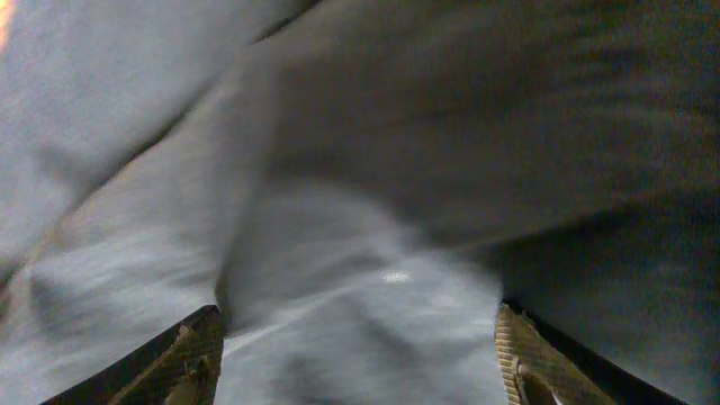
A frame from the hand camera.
1. Left or right of the gripper: the cloth seen at (411, 134)?
Right
2. In the gripper's frame, what's the up/down move from the current aim to the cloth seen at (411, 134)?
Up 0.049 metres
3. How far should I advance the hand so its fingertips are level with the cloth seen at (411, 134)?
0.017 metres
